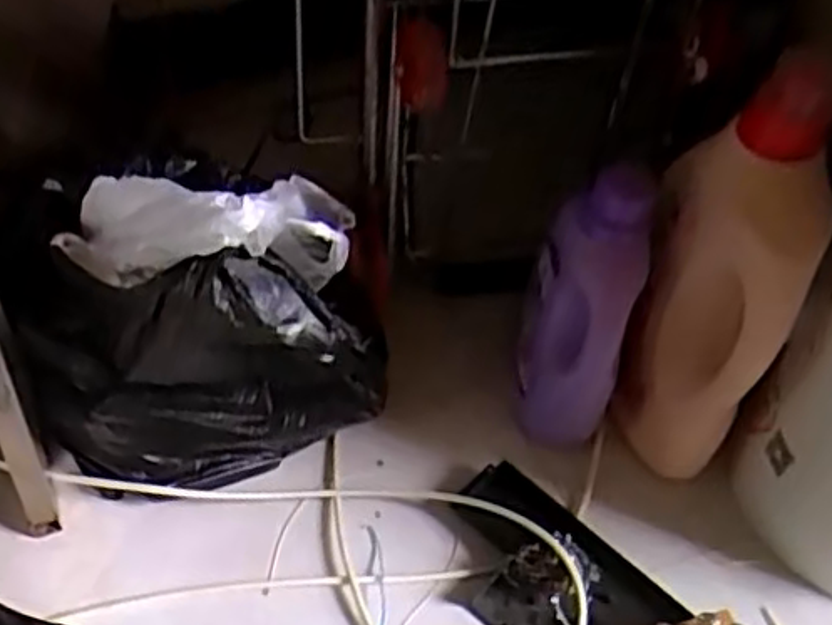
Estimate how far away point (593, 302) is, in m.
0.822
